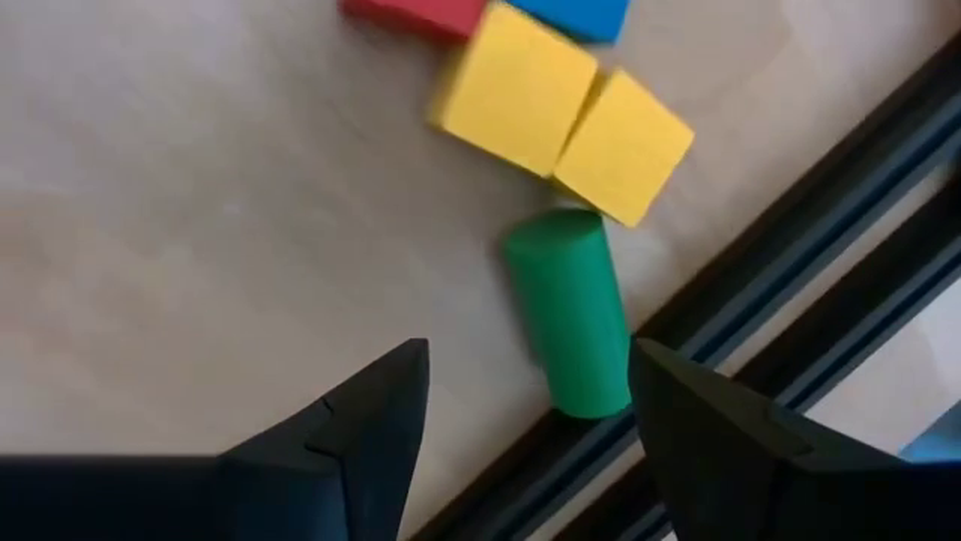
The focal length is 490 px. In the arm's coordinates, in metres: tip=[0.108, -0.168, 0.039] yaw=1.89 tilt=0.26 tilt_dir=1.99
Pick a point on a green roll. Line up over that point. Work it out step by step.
Green roll: pixel (569, 310)
Where the gripper would land: (474, 281)
Error right in the picture ≈ 0.021 m
Error up in the picture ≈ -0.001 m
Picture right, in the arm's axes = (cos(yaw), sin(yaw)) = (cos(1.89), sin(1.89)) = (-0.314, 0.949)
Picture up, in the arm's axes = (-sin(yaw), cos(yaw)) = (-0.949, -0.314)
Move = error right × picture right + error up × picture up = 0.021 × (-0.314, 0.949) + (-0.001) × (-0.949, -0.314) = (-0.006, 0.020) m
Goal = tip + move = (0.108, -0.168) + (-0.006, 0.020) = (0.102, -0.148) m
Length of the move = √((-0.006)² + 0.020²) = 0.021 m
Already lined up (within 0.02 m)? 0.021 ≥ 0.02, so no
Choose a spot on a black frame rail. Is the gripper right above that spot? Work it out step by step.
Black frame rail: pixel (790, 355)
Where the gripper would land: (474, 281)
Error right in the picture ≈ 0.126 m
Error up in the picture ≈ -0.039 m
Picture right, in the arm's axes = (cos(yaw), sin(yaw)) = (cos(1.89), sin(1.89)) = (-0.314, 0.949)
Picture up, in the arm's axes = (-sin(yaw), cos(yaw)) = (-0.949, -0.314)
Move = error right × picture right + error up × picture up = 0.126 × (-0.314, 0.949) + (-0.039) × (-0.949, -0.314) = (-0.003, 0.132) m
Goal = tip + move = (0.108, -0.168) + (-0.003, 0.132) = (0.105, -0.036) m
Length of the move = √((-0.003)² + 0.132²) = 0.132 m
Lined up (within 0.02 m)? 0.132 ≥ 0.02, so no
